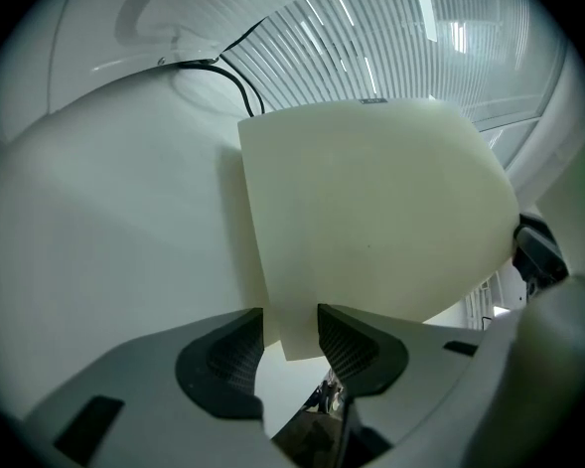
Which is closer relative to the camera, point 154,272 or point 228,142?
point 154,272

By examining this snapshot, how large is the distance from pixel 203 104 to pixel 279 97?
30.1 cm

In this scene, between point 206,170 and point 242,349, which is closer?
point 242,349

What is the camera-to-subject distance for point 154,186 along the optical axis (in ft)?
0.26

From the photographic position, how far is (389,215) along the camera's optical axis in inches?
4.27

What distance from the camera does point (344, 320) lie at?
0.232 ft

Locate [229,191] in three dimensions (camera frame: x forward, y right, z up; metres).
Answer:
(0.140, -0.063, 0.043)

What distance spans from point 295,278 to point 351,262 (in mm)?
44

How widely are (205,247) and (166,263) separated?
0.101ft

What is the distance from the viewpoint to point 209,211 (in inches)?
4.48

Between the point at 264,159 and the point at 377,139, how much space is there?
10.2 cm

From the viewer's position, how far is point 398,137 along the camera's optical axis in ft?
0.35

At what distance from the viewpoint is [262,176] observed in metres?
0.12

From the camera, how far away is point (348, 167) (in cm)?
11.1

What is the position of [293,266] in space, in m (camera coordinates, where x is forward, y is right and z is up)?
(0.111, 0.001, -0.025)

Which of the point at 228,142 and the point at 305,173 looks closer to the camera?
the point at 305,173

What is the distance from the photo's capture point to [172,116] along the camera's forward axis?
0.308ft

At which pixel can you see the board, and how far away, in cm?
[365,203], 11.0 cm
